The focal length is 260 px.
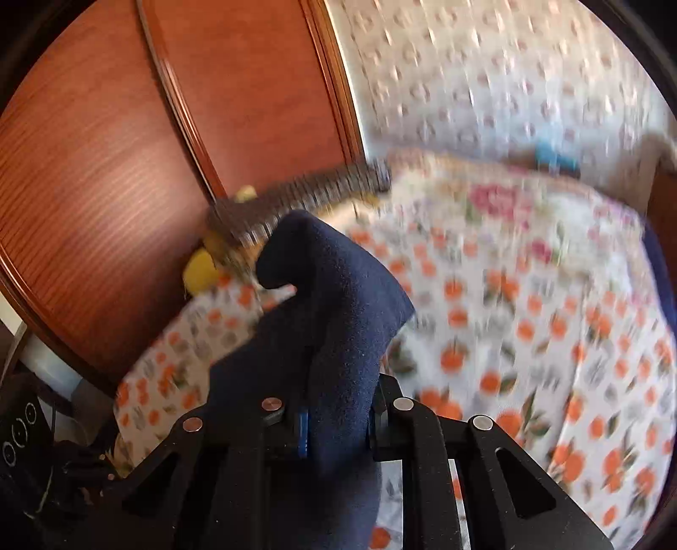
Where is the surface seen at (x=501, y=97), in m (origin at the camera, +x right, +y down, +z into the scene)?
(1.041, -1.216, 1.074)

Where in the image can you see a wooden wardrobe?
(127,148)

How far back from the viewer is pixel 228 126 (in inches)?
26.71

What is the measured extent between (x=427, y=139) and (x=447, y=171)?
2.987 feet

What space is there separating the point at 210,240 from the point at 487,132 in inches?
71.92

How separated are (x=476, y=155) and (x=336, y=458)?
2.007 m

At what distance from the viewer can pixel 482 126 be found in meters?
1.310

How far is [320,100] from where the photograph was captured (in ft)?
2.985

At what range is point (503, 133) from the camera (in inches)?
49.25

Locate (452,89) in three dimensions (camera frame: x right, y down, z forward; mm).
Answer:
(767, -1330, 1235)

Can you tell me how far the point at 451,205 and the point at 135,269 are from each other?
1.029m

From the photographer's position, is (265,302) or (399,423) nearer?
(399,423)

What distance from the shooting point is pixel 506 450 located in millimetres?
52

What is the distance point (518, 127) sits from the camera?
1148mm

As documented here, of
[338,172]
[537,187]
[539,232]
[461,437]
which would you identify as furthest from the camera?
[537,187]

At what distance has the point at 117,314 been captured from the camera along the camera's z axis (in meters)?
0.584

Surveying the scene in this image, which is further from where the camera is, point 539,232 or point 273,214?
point 539,232

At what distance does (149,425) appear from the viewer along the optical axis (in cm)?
22.3
